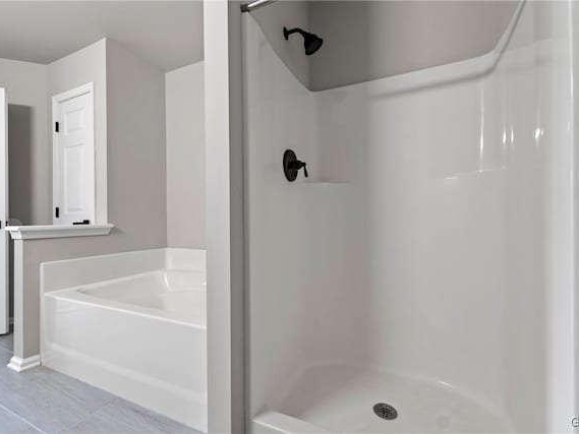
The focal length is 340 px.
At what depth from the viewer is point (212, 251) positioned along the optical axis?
1.24 metres

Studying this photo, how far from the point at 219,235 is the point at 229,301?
0.24 meters

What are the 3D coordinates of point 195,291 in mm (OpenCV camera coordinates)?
(-711, 562, 2562)

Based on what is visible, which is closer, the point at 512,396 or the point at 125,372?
the point at 512,396

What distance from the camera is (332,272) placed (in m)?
1.89

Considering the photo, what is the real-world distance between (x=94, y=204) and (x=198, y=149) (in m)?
0.97

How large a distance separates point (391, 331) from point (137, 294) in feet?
5.85

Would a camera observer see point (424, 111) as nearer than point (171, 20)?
Yes

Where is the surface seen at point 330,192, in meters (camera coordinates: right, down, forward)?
(0.22, -0.14, 1.90)

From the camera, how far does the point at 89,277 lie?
234 cm

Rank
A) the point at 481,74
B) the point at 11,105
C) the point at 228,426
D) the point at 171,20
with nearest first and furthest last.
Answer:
the point at 228,426 → the point at 481,74 → the point at 171,20 → the point at 11,105

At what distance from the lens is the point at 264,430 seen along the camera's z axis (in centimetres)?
119

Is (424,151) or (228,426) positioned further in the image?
(424,151)

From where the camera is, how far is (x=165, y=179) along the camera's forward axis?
320cm

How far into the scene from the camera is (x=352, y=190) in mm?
1890

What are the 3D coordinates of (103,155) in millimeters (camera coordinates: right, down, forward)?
(-1502, -501, 2706)

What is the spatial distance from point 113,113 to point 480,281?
2.82 meters

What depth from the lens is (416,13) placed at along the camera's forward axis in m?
1.75

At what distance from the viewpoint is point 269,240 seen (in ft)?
4.68

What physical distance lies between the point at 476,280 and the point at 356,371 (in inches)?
29.6

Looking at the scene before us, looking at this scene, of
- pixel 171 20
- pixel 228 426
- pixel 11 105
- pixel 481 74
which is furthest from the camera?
pixel 11 105

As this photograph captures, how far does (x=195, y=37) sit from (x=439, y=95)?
1.93 m

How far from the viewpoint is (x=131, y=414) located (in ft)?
4.95
